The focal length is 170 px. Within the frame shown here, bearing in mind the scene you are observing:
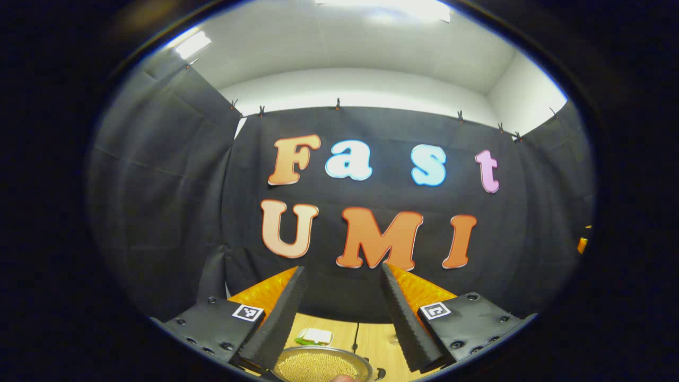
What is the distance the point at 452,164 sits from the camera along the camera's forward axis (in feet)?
1.558

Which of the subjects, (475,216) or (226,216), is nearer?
(475,216)

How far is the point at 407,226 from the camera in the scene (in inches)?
18.78

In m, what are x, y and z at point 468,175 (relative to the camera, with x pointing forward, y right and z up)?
(0.462, 0.454, 0.076)

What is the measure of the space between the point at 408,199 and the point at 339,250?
28.2 centimetres

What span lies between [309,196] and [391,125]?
393 millimetres

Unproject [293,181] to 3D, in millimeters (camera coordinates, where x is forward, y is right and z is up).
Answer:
(569, -158, 53)

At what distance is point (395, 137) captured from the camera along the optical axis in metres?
0.517

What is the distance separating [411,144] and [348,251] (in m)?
0.445

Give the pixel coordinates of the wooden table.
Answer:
(371, 342)

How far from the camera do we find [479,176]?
0.453 meters

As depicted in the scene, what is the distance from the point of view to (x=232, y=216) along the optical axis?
60.5 cm

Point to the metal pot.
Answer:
(321, 364)

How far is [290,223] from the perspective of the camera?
1.827 ft

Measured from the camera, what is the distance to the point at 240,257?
576mm

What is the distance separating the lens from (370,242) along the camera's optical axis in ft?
1.615

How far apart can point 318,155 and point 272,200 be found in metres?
0.243
